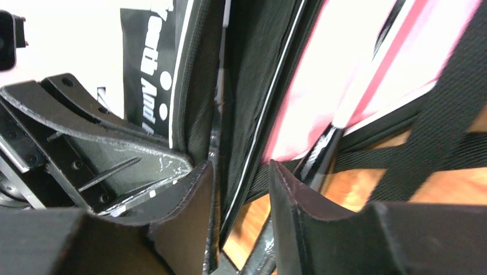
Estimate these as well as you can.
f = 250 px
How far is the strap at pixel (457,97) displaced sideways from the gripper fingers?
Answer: right by 10cm
